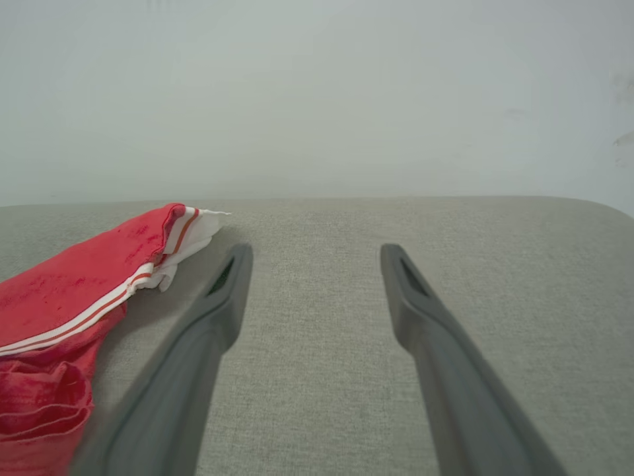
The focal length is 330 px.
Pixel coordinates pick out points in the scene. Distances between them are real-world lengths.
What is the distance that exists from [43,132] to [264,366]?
2.221 feet

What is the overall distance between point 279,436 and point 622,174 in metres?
0.707

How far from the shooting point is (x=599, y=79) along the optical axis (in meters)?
0.474

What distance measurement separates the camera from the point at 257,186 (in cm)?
61.9

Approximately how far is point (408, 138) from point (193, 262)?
406 millimetres

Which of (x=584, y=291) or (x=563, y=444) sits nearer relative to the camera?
(x=563, y=444)

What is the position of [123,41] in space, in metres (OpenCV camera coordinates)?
(-0.308, -0.313, 0.491)

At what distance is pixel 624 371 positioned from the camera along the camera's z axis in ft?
0.715

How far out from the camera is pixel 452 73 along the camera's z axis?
1.597ft

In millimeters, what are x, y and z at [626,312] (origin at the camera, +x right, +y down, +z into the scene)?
(254, 61, 258)

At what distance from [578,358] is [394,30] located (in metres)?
0.459

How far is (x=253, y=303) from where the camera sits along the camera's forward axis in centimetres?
27.6

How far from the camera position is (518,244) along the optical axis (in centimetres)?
33.4

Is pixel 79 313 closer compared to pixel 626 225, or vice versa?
pixel 79 313

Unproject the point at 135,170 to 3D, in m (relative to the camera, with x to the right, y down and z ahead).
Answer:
(-0.358, -0.134, 0.622)

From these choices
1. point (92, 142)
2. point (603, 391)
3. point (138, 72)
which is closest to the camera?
point (603, 391)

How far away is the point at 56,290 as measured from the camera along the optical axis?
24.7 cm

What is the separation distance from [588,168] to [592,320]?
17.14 inches

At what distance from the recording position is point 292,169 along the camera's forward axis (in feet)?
1.951

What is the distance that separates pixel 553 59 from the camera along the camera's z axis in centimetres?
46.4

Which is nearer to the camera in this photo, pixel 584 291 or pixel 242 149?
pixel 584 291

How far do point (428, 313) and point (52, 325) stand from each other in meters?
0.270

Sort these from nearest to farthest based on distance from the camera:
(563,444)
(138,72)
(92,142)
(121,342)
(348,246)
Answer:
(563,444) < (121,342) < (348,246) < (138,72) < (92,142)
